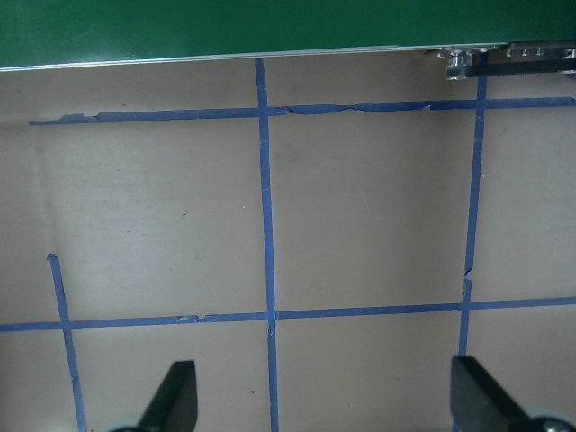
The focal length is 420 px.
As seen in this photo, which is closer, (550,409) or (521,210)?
(521,210)

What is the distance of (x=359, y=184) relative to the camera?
47.6 cm

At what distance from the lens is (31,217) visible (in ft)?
1.543

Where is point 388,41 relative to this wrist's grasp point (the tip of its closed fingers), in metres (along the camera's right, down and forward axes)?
(0.075, -0.212, 0.211)

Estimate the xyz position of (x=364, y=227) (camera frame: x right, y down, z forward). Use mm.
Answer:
(86, 13, 488)

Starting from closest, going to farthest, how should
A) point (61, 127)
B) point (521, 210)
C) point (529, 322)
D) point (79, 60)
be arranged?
point (79, 60)
point (61, 127)
point (521, 210)
point (529, 322)

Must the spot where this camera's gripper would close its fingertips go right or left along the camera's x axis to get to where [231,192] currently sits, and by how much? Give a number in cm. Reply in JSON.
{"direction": "left", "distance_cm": 7.7}

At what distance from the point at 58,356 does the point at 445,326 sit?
0.481 metres

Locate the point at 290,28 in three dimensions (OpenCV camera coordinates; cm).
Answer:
(0.0, -16.5, 36.7)

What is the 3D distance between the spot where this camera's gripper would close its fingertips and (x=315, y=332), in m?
0.369

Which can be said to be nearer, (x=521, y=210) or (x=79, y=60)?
(x=79, y=60)

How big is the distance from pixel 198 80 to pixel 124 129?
3.77 inches

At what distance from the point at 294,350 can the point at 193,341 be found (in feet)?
0.410

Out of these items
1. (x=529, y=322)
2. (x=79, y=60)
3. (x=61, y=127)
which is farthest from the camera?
(x=529, y=322)

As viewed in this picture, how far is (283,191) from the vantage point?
1.558 ft

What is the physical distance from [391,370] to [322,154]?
0.290 meters

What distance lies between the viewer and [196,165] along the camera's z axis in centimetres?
46.4

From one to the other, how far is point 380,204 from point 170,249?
24.8 cm

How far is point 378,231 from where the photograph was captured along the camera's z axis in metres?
0.490

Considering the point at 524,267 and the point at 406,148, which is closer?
the point at 406,148

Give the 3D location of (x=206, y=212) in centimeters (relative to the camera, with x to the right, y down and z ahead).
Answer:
(-9.5, -0.4, 47.7)

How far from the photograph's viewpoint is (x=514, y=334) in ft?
1.736

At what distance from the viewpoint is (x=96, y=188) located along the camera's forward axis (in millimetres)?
466

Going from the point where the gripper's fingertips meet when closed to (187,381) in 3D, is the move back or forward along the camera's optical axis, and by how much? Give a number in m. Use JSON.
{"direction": "back", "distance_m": 0.027}

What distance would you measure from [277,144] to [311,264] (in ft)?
0.479

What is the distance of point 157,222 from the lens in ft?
1.567

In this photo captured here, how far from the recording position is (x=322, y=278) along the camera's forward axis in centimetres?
50.2
